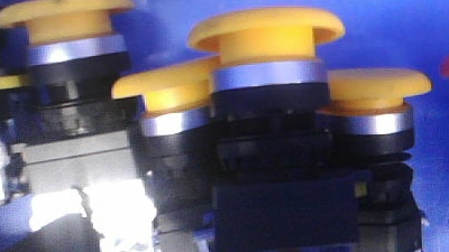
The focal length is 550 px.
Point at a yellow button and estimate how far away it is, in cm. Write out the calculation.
Pixel: (260, 34)
Endpoints: (187, 41), (344, 28)
Span in pixels = √((344 - 187)² + (41 - 28)²) = 158 px
Actual span ≈ 3.7 cm
Depth = focal length · actual span / span in pixels = 550 · 3.7 / 158 = 12.9 cm
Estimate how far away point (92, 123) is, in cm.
15.7
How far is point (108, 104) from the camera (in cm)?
15.7
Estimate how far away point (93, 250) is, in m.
0.096
